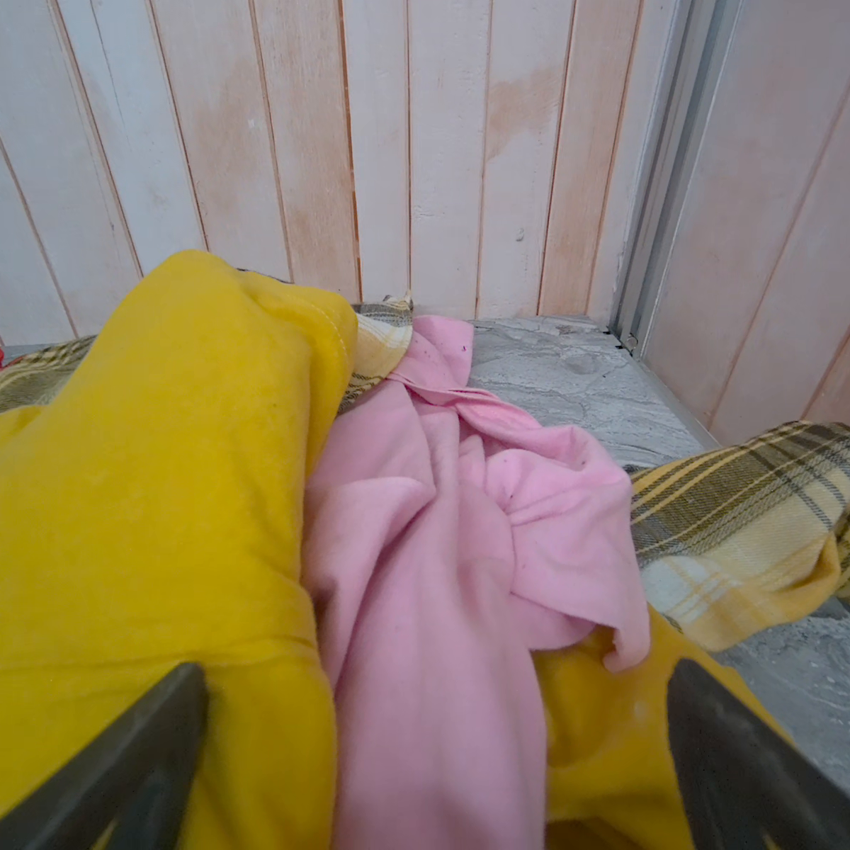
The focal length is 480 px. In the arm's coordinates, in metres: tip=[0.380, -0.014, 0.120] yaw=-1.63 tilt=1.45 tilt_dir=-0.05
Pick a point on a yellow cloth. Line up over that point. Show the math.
Yellow cloth: at (95, 553)
Spot straight below the gripper: (430, 742)
Error right in the image ≈ -0.072 m
Error up in the image ≈ 0.021 m
Image right, in the arm's axes = (cos(yaw), sin(yaw)) = (cos(-1.63), sin(-1.63)) = (-0.059, -0.998)
Image up, in the arm's axes = (-sin(yaw), cos(yaw)) = (0.998, -0.059)
Move = error right × image right + error up × image up = -0.072 × (-0.059, -0.998) + 0.021 × (0.998, -0.059) = (0.025, 0.071) m
Target = tip + move = (0.380, -0.014) + (0.025, 0.071) = (0.405, 0.057) m
Length of the move = √(0.025² + 0.071²) = 0.075 m
Lined up before the move (within 0.02 m)? 0.075 ≥ 0.02, so no
